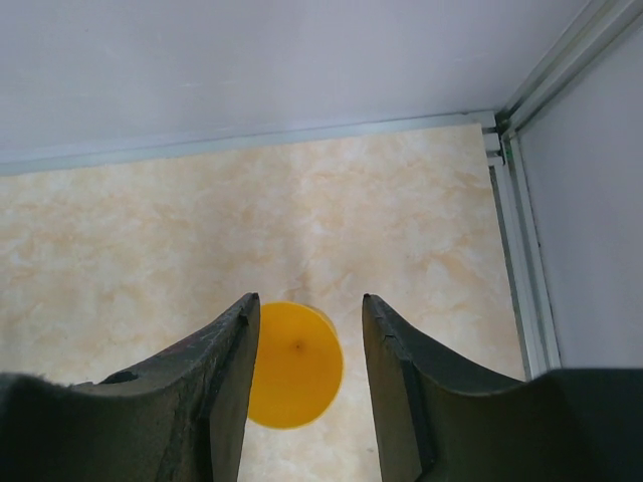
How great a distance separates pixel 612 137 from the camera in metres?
0.338

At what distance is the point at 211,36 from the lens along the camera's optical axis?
0.319 m

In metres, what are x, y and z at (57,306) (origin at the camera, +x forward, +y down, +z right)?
(0.438, 0.070, -0.297)

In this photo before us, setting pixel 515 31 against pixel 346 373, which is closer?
pixel 515 31

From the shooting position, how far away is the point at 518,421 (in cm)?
4.2

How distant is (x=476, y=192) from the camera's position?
0.444m

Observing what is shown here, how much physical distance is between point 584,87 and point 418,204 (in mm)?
188

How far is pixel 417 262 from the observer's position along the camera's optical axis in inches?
17.08

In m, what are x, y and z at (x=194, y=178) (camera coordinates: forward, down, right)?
(0.457, -0.077, -0.148)

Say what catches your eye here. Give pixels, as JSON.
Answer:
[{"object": "orange glass", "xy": [295, 366]}]

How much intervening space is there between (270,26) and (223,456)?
1.040 ft

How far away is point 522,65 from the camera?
1.293 ft

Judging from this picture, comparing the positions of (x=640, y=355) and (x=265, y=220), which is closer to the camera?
(x=640, y=355)

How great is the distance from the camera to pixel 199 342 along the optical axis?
0.307 feet

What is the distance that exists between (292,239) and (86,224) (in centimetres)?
24.1

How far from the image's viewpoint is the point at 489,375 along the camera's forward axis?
0.242ft

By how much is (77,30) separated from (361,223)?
30.7 cm

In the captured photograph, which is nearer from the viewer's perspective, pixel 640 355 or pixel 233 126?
pixel 640 355
